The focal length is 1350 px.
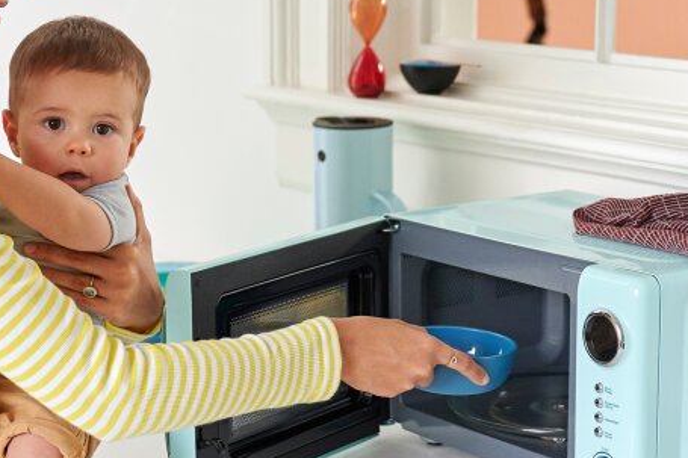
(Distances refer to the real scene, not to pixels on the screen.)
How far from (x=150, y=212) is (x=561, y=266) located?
1.25 meters

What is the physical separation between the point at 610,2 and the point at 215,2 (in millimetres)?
680

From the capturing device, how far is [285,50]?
2.01 meters

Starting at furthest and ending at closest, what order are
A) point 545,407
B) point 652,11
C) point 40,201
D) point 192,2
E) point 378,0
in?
point 652,11, point 192,2, point 378,0, point 545,407, point 40,201

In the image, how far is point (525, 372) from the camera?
1.45 m

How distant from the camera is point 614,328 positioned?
1.21 metres

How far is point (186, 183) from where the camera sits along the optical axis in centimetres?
232

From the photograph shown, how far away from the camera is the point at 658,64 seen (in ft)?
5.66

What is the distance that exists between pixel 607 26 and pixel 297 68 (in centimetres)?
47

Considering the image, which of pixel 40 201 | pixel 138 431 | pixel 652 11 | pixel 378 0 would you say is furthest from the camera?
pixel 652 11

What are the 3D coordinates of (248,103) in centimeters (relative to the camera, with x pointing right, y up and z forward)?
(-15, 20, 215)

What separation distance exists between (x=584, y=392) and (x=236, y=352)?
38 centimetres

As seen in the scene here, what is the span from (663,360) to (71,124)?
587 millimetres

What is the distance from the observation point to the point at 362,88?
75.0 inches

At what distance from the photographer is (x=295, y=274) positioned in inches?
51.9

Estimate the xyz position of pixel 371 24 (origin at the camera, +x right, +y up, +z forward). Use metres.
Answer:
(0.04, 0.28, 1.88)

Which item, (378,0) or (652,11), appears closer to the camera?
(378,0)

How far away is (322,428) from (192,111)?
973mm

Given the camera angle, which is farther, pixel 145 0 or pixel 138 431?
pixel 145 0

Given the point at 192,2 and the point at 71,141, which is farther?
the point at 192,2

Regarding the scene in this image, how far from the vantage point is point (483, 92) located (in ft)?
6.24

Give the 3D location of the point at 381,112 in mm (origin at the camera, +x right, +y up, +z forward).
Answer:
(52, 161, 1867)

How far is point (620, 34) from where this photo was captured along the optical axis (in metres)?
3.76
